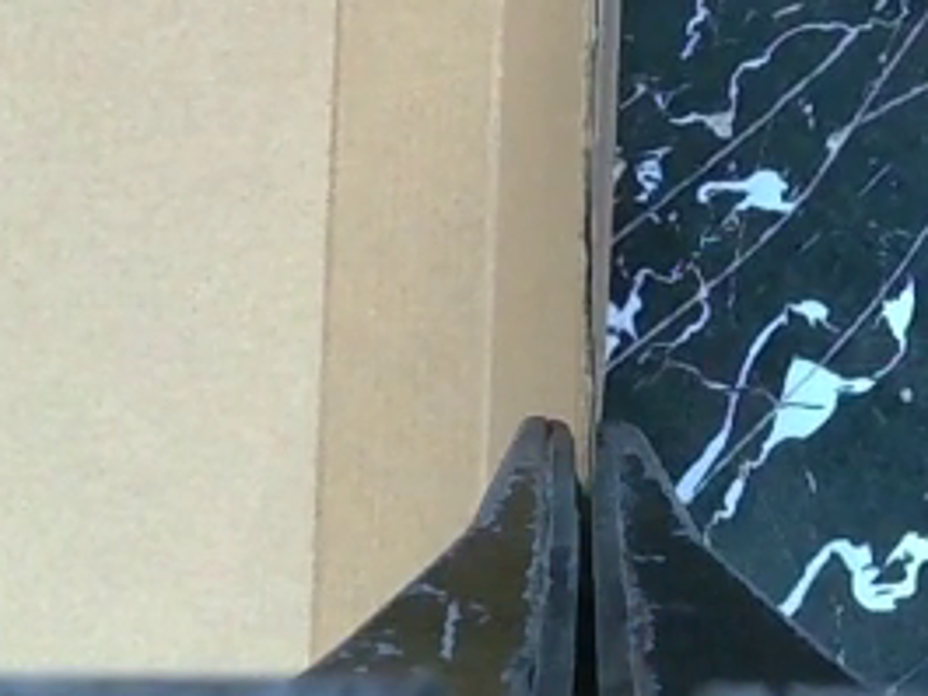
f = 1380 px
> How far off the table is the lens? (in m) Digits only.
0.309
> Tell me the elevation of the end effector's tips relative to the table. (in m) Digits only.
0.159
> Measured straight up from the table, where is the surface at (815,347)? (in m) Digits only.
0.000
